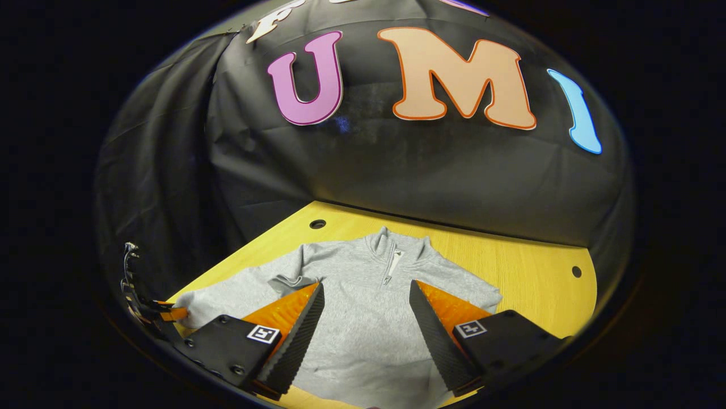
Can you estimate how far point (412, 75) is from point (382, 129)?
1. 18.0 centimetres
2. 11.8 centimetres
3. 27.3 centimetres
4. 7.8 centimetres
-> 1
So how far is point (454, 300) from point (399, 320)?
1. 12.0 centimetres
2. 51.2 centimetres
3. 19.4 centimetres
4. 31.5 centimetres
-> 3
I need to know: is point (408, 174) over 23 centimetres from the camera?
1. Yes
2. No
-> 1
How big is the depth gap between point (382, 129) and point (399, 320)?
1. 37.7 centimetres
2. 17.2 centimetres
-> 2
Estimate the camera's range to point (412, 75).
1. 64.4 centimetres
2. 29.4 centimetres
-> 2
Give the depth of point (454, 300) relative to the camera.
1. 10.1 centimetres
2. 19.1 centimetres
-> 1
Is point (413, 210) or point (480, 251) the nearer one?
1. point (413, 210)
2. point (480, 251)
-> 2
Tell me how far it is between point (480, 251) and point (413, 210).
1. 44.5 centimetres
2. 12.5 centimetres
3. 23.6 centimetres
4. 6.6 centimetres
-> 3
